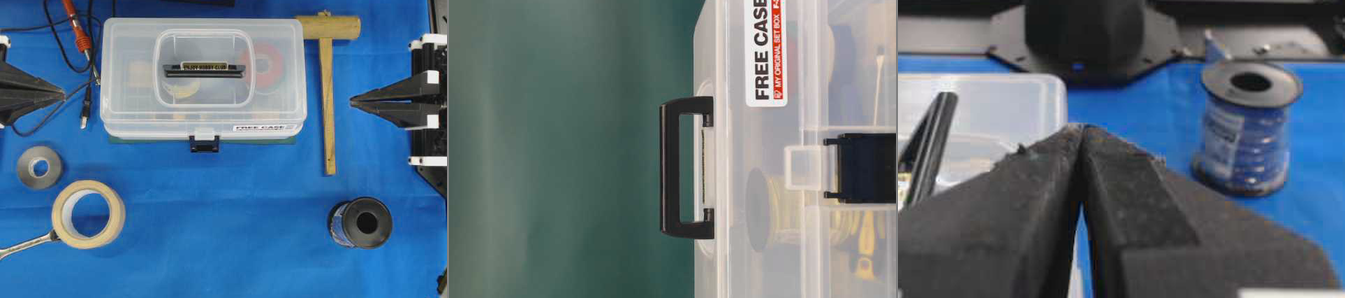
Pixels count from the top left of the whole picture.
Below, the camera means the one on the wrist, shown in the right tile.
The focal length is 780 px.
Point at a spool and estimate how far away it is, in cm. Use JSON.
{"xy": [1247, 127], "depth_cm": 58.8}
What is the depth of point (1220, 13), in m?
0.922
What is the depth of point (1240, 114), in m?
0.585
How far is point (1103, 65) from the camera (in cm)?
77.1
